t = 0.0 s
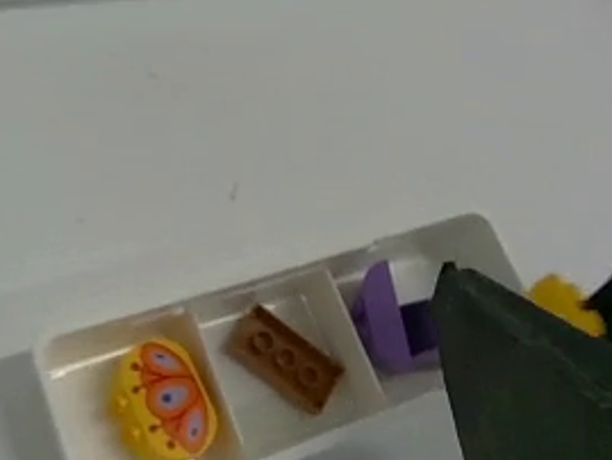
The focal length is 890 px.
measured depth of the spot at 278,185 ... 57 cm
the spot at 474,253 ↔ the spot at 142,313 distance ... 23 cm
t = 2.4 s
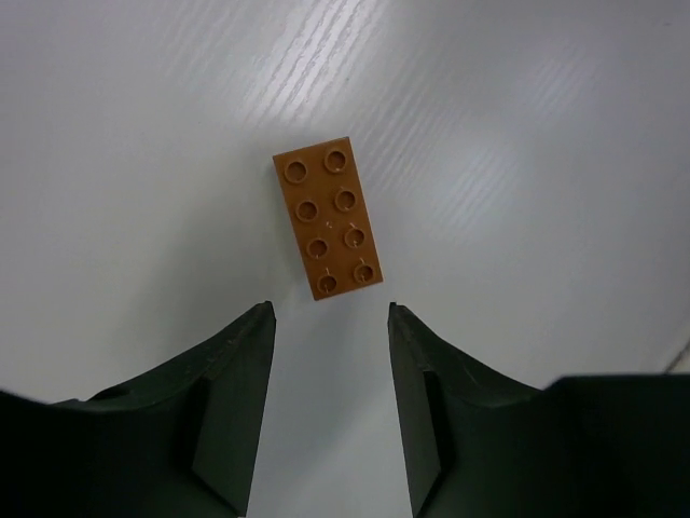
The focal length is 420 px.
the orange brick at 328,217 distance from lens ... 17 cm
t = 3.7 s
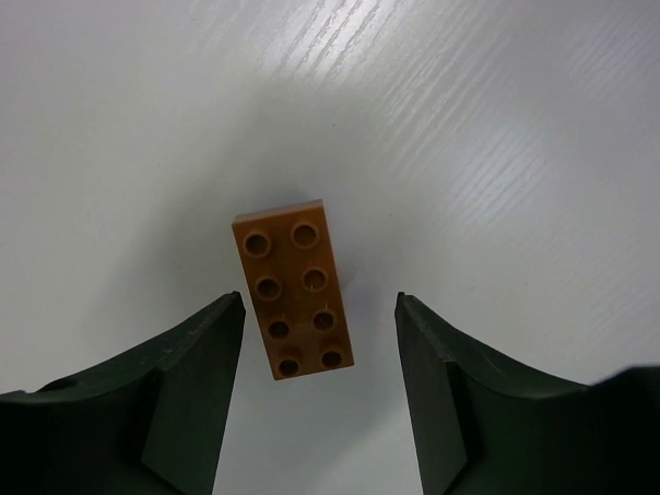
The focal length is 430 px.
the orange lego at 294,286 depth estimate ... 15 cm
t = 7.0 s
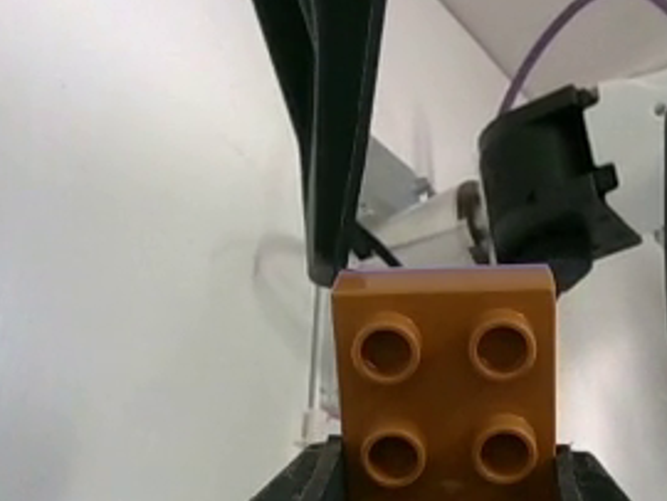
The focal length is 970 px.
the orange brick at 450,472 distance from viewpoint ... 14 cm
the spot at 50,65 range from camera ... 44 cm
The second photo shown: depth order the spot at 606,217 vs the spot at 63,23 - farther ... the spot at 606,217
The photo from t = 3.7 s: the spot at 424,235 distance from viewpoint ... 17 cm
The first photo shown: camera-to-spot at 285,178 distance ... 58 cm
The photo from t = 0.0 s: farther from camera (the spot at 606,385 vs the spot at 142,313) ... the spot at 142,313
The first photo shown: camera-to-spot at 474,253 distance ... 57 cm
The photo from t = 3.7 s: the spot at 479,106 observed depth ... 16 cm
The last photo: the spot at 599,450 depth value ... 71 cm
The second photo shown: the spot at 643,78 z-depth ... 20 cm
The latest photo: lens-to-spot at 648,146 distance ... 44 cm
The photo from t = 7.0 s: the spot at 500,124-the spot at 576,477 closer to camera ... the spot at 576,477
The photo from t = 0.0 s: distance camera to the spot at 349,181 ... 60 cm
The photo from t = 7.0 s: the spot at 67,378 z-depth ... 38 cm
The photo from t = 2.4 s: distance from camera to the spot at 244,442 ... 11 cm
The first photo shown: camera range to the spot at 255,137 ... 58 cm
